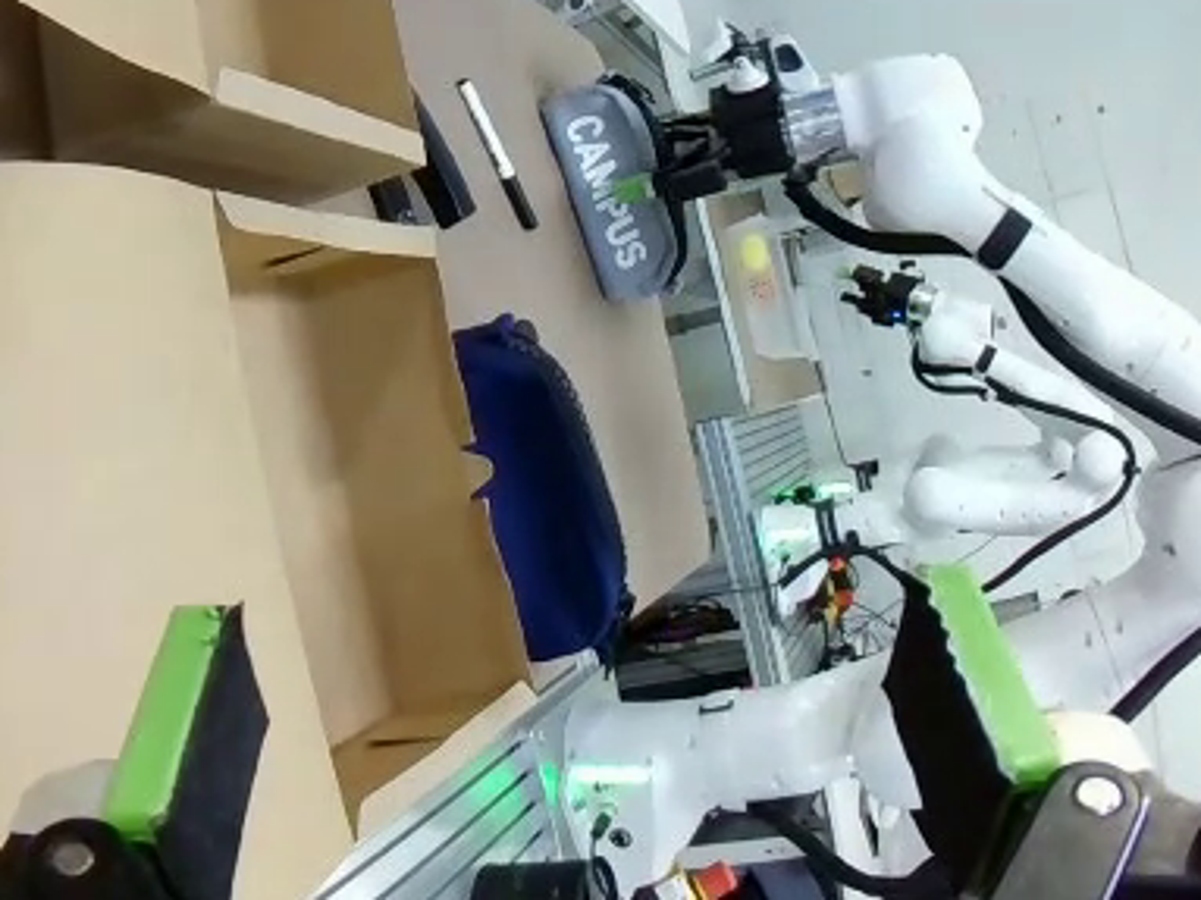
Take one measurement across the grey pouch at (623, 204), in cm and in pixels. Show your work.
Physical size ≈ 20.8 cm
Edges: (584, 89), (654, 294)
Size in pixels = √((654 - 584)² + (294 - 89)²) = 217 px
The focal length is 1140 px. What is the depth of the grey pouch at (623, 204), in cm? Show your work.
Distance = focal length × physical size / size in pixels = 1140 × 20.8 / 217 = 109.3 cm
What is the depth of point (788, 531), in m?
2.115
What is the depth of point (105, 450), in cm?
32.2
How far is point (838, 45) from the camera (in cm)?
334.1
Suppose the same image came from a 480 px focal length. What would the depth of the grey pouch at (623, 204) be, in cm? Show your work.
Distance = focal length × physical size / size in pixels = 480 × 20.8 / 217 = 46.0 cm
